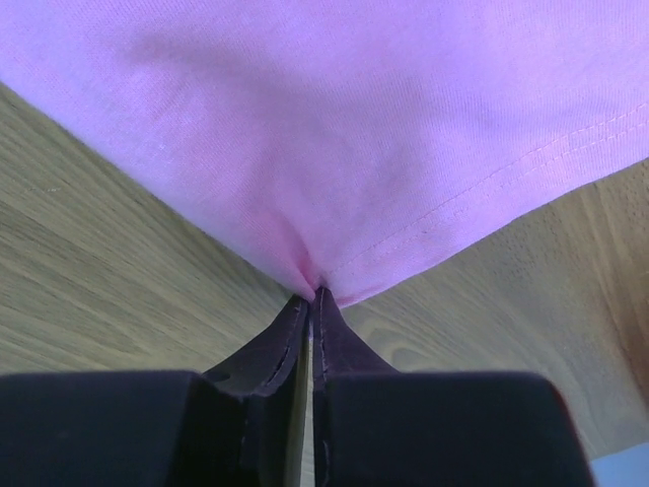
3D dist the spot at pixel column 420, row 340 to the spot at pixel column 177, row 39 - 15.2 centimetres
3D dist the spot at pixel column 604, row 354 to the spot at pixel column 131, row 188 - 24.6 centimetres
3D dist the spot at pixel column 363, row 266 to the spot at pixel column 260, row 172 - 5.1 centimetres
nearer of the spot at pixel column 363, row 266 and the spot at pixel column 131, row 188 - the spot at pixel column 131, row 188
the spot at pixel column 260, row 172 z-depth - 11.3 centimetres
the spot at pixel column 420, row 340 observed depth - 18.4 centimetres
